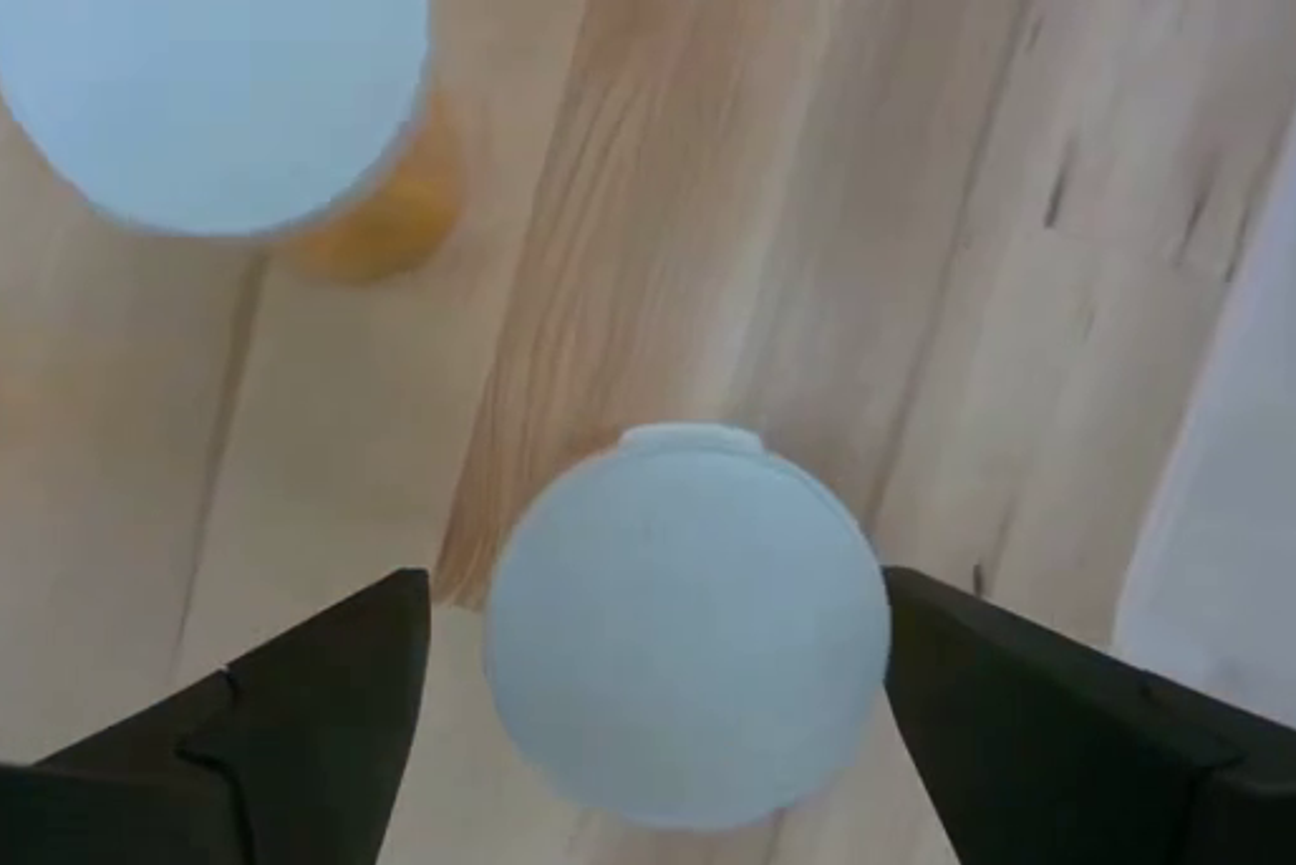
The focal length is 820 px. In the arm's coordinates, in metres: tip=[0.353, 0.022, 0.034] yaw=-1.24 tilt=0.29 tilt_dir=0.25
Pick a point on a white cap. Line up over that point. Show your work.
White cap: pixel (692, 621)
Spot straight below the gripper: (655, 597)
Error right in the picture ≈ 0.001 m
Error up in the picture ≈ 0.002 m
Picture right, in the arm's axes = (cos(yaw), sin(yaw)) = (cos(-1.24), sin(-1.24)) = (0.325, -0.946)
Picture up, in the arm's axes = (-sin(yaw), cos(yaw)) = (0.946, 0.325)
Move = error right × picture right + error up × picture up = 0.001 × (0.325, -0.946) + 0.002 × (0.946, 0.325) = (0.002, 0.000) m
Goal = tip + move = (0.353, 0.022) + (0.002, 0.000) = (0.355, 0.022) m
Distance to move = √(0.002² + 0.000²) = 0.002 m
Lined up before the move (within 0.02 m)? 0.002 < 0.02, so yes
